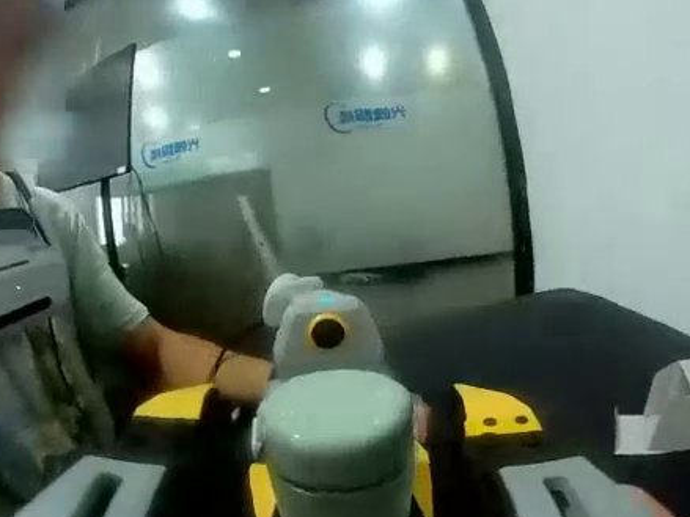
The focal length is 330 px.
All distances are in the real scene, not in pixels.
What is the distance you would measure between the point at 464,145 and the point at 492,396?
949mm

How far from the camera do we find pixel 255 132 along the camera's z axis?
3.086 feet

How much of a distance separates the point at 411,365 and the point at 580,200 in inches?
21.58

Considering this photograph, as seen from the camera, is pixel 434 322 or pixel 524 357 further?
pixel 434 322

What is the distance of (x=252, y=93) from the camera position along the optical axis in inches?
36.21

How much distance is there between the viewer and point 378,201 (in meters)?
0.953

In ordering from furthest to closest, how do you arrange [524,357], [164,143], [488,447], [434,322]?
[164,143]
[434,322]
[524,357]
[488,447]

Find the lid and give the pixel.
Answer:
[338, 429]

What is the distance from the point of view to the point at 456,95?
88.5cm

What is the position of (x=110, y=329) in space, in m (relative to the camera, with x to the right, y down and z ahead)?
(-0.328, 0.106, 0.378)

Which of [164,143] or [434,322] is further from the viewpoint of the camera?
[164,143]

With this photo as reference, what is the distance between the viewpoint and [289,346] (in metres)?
0.234

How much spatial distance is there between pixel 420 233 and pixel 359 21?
70.7cm

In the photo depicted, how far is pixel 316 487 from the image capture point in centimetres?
8.2

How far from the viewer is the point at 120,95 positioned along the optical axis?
65.1 centimetres

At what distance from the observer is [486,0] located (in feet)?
2.514

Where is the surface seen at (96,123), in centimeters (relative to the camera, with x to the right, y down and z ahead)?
(-69.2, -36.4, 67.8)

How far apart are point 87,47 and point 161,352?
4.773ft
